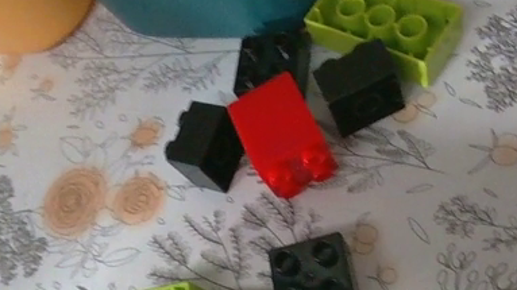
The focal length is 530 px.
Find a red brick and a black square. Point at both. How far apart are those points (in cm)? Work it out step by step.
Red brick: at (284, 134), depth ≈ 22.1 cm
Black square: at (315, 277), depth ≈ 20.8 cm
Difference across the image ≈ 5.9 cm
Depth difference = 22.1 − 20.8 = 1.3 cm
Total distance = √(difference across the image² + depth difference²) = √(5.9² + 1.3²) = 6.0 cm
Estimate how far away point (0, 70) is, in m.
0.349
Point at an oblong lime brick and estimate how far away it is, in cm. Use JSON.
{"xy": [386, 23], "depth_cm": 24.6}
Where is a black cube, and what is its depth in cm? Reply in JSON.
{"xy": [205, 145], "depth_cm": 23.3}
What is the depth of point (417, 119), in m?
0.238
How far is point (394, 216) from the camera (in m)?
0.226
